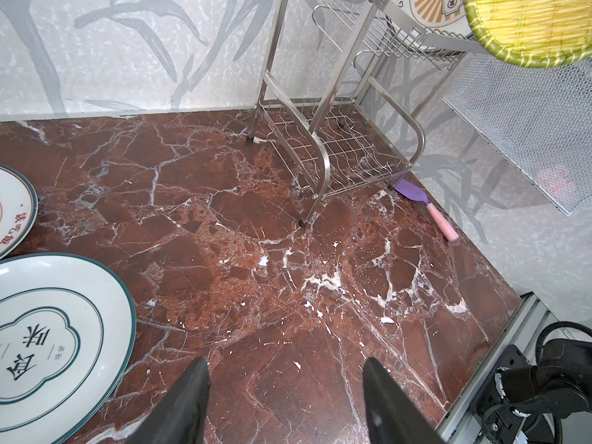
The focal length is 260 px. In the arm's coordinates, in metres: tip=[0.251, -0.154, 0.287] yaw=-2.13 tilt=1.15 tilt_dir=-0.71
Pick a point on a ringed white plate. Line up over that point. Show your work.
Ringed white plate: pixel (31, 328)
Where the gripper would land: (210, 419)
Offset right in the image ~ -0.212 m
Offset up in the image ~ 0.077 m
Image right, in the arm's axes = (cos(yaw), sin(yaw)) = (cos(-2.13), sin(-2.13)) = (-0.531, -0.848)
Image up, in the arm's axes = (-sin(yaw), cos(yaw)) = (0.848, -0.531)
Move = offset right * image right + offset up * image up = -0.212 * (-0.531, -0.848) + 0.077 * (0.848, -0.531) = (0.178, 0.139) m
Goal = tip + move = (0.251, -0.154) + (0.178, 0.139) = (0.429, -0.015) m
Length of the move = sqrt(0.178**2 + 0.139**2) = 0.226 m
Lined up already (within 0.02 m)? 0.226 >= 0.02, so no
